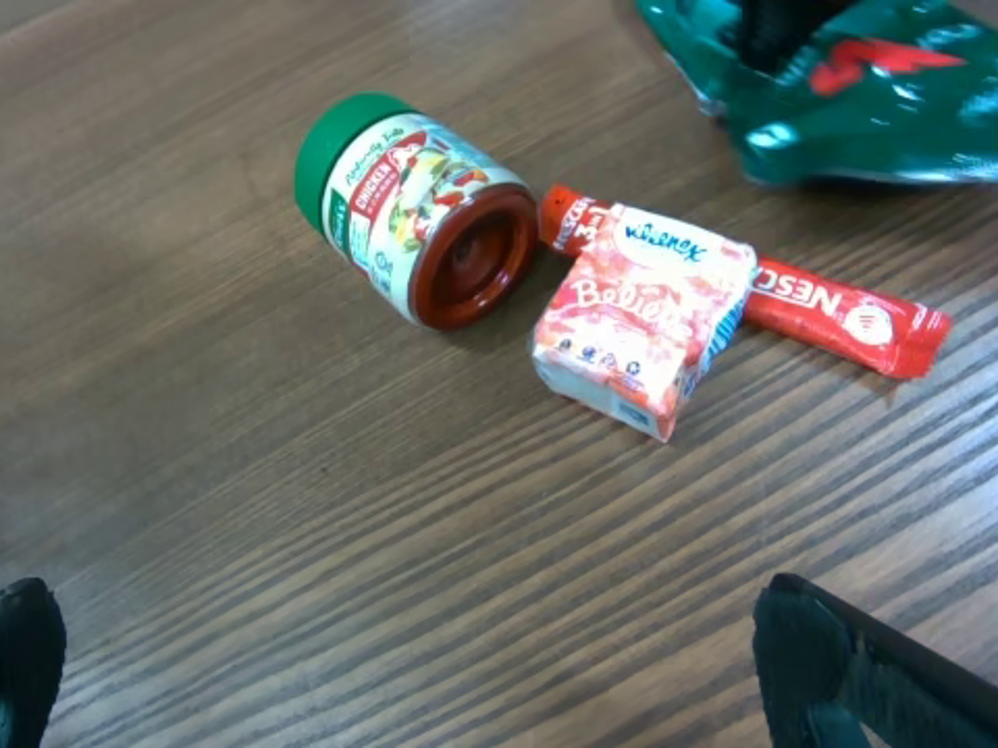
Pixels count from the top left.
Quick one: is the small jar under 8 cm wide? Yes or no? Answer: Yes.
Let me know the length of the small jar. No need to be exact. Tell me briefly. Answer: At full length, the small jar measures close to 10 cm.
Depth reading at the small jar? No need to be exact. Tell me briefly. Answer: In camera coordinates, the small jar has a depth of 23 cm.
